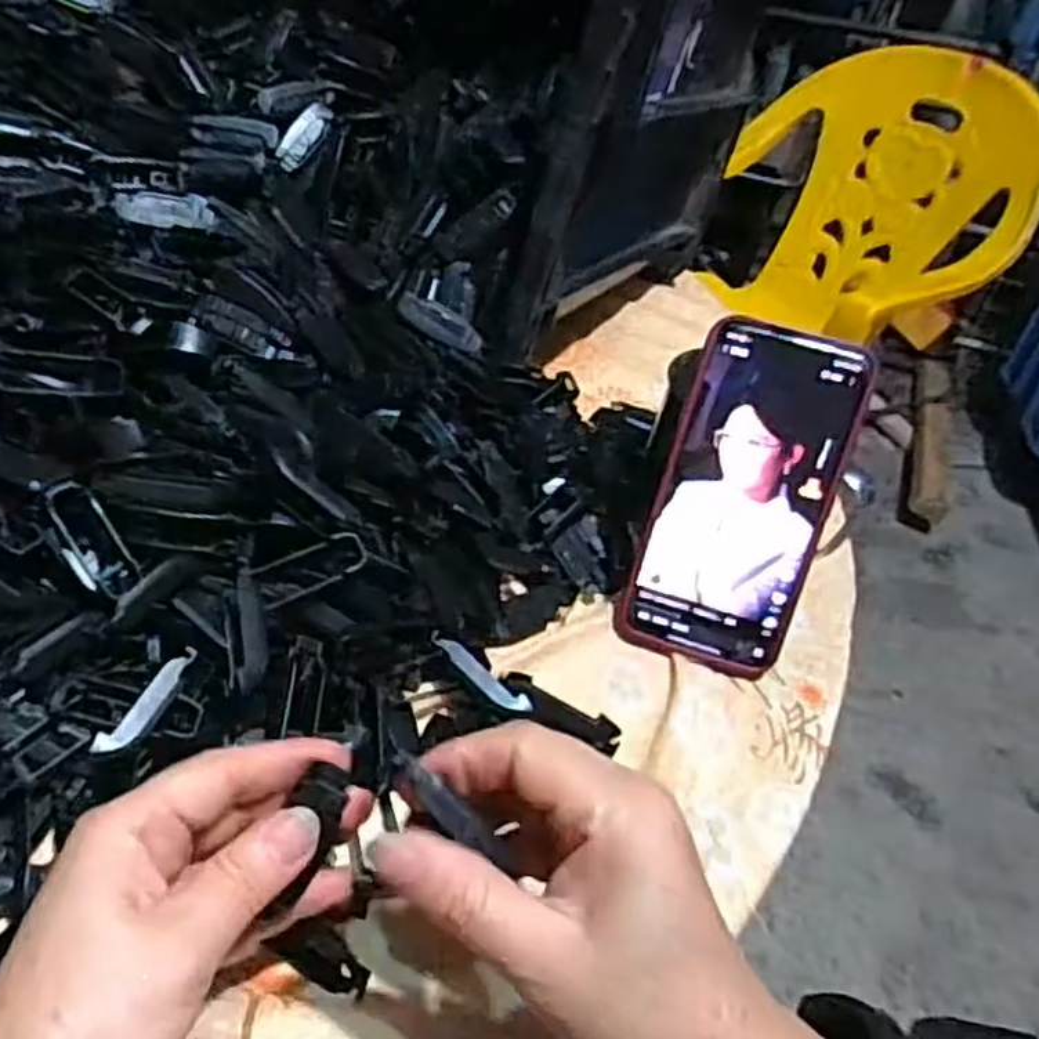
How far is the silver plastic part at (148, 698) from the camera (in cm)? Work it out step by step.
Edge pixels: (195, 651), (95, 754)
Real size ≈ 5.3 cm
Size in pixels = √((195 - 95)² + (754 - 651)²) = 144 px
Focal length ≈ 940 px
Distance = focal length × real size / size in pixels = 940 × 5.3 / 144 = 34.6 cm
